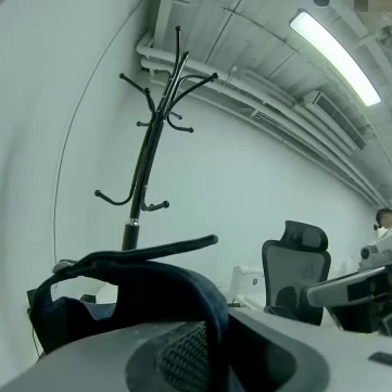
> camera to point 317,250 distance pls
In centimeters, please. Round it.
Around 88 cm.
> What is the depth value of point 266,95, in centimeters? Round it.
Approximately 175 cm.
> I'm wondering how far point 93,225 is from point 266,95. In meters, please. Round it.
Approximately 2.41 m.
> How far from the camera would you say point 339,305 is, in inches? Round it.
Point 339,305 sits about 5 in away.
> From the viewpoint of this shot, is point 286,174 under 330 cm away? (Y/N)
Y
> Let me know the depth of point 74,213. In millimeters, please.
That's 1215 mm.
